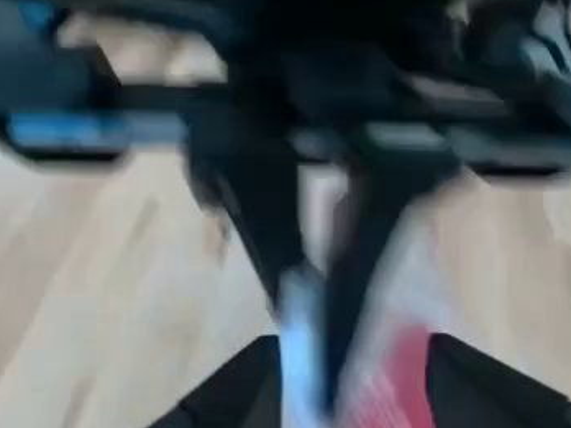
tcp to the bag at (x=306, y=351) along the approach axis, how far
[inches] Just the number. 1.3
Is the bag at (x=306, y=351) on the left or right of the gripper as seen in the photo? left
